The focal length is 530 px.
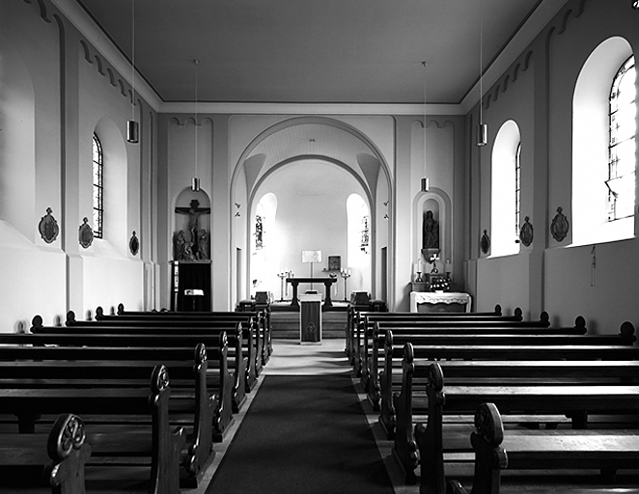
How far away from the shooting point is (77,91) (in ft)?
27.3

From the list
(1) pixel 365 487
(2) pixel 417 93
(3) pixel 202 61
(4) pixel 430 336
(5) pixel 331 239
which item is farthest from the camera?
(5) pixel 331 239

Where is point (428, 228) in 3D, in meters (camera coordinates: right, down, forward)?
(2.64, -0.46, 12.88)

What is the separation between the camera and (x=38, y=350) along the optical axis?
14.4ft

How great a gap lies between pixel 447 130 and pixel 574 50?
547cm

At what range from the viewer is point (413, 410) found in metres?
4.31

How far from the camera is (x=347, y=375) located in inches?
307

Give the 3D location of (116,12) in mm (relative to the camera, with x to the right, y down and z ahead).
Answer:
(-3164, -3660, 8250)

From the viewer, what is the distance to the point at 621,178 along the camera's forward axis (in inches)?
275

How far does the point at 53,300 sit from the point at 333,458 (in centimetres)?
508

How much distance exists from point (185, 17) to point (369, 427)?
6760 millimetres

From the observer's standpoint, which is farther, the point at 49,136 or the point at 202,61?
the point at 202,61

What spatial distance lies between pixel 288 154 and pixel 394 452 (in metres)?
13.5

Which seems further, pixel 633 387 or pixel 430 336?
pixel 430 336

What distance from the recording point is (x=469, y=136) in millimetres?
12500

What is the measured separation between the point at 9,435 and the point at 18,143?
5.70m

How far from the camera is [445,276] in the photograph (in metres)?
12.4

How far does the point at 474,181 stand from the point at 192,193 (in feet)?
21.8

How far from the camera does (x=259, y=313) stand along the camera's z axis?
8.30 m

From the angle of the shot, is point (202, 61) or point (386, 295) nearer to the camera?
point (202, 61)

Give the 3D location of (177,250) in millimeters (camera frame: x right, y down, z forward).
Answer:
(-3411, 81, 12695)

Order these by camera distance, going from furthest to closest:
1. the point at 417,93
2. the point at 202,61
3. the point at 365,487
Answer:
1. the point at 417,93
2. the point at 202,61
3. the point at 365,487

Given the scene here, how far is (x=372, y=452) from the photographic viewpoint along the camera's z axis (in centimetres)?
447
